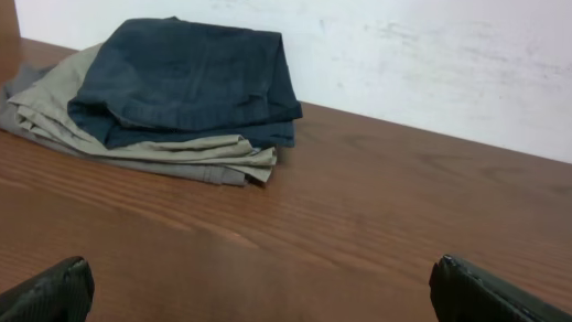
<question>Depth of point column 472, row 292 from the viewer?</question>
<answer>Approx. 0.082 m.</answer>
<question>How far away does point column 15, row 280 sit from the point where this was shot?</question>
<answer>Approx. 0.245 m.</answer>
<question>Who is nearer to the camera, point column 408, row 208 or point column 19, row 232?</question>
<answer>Point column 19, row 232.</answer>
